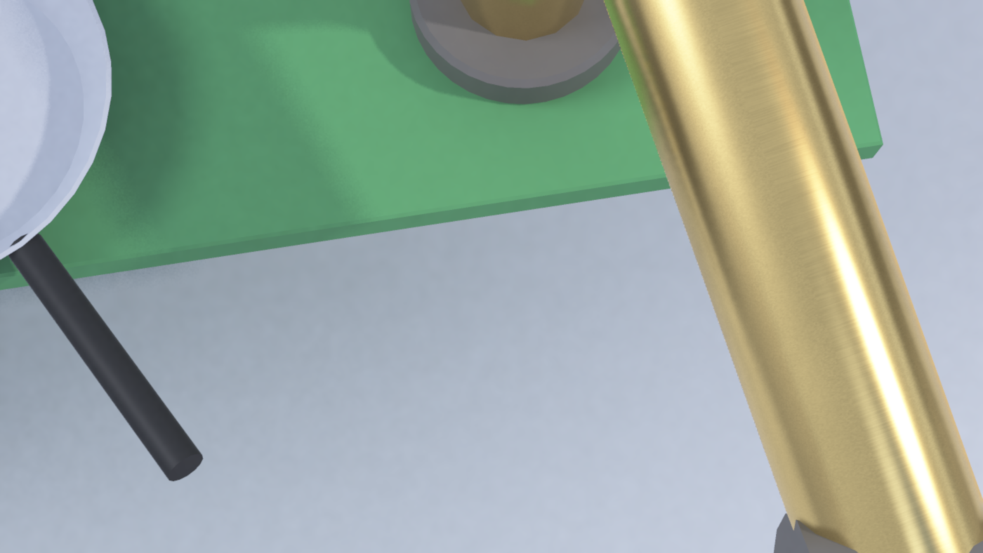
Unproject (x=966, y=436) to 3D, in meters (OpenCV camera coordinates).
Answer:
(0.527, 0.178, 1.649)

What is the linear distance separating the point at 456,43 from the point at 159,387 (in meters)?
0.89

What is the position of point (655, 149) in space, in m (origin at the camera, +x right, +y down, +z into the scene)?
(0.100, -0.078, 0.910)

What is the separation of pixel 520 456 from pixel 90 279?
528 millimetres

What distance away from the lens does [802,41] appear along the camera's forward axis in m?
0.62

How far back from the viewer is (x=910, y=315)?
62.9 centimetres

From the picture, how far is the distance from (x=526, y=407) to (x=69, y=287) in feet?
2.87

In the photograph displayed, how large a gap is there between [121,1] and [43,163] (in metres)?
0.12

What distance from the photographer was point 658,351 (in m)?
1.67

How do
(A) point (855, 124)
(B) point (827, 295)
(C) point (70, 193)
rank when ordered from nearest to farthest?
(B) point (827, 295) → (C) point (70, 193) → (A) point (855, 124)

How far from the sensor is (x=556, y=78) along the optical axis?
886mm

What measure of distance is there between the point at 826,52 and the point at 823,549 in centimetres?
40.6

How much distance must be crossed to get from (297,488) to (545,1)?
91.5 cm

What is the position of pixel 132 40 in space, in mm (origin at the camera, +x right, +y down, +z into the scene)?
(-224, -147, 927)

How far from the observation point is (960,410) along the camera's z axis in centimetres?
165.6

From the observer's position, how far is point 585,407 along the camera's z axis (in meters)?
1.66

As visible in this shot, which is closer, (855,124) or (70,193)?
(70,193)

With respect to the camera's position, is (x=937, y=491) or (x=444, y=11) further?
(x=444, y=11)

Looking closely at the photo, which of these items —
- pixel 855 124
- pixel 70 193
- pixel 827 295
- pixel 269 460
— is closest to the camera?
pixel 827 295

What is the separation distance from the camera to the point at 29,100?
0.91 meters

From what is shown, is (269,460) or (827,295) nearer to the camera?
(827,295)

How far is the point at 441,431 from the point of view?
164.9 cm

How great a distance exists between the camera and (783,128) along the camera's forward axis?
2.006ft
